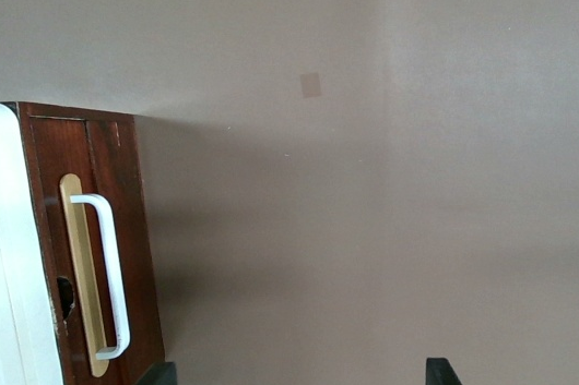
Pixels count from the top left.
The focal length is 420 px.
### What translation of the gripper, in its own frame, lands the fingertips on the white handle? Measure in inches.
left by 8.2, up by 0.9, forward by 9.8

